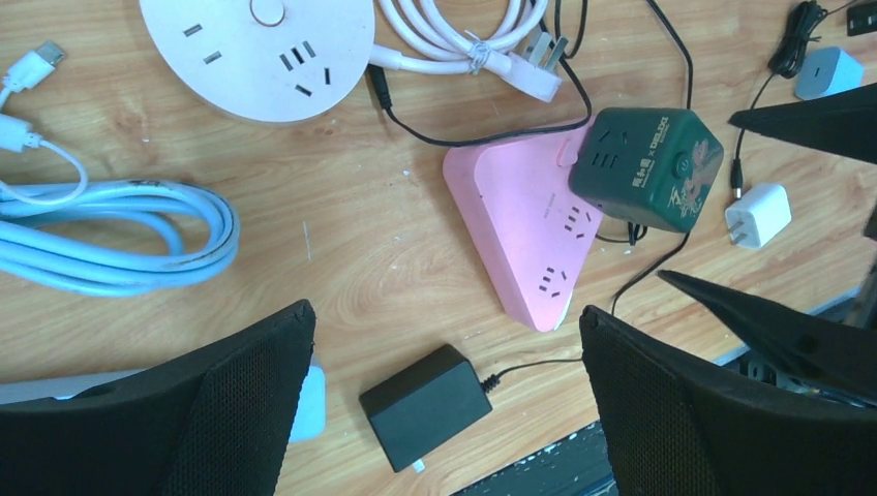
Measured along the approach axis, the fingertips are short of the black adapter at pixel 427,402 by 22 mm.
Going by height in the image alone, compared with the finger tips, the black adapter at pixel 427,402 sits lower.
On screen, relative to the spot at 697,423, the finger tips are higher.
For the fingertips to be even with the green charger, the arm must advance 102 mm.
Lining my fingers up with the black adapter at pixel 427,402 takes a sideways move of 11 mm left.
